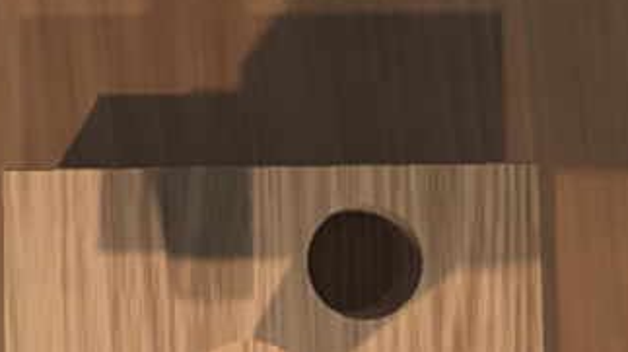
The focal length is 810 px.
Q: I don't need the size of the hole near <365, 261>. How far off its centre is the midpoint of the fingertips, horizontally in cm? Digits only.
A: 5.0
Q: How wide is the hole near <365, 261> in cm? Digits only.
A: 2.6
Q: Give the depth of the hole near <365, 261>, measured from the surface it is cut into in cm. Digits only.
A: 3.3
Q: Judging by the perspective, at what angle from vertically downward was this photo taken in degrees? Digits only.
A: 7
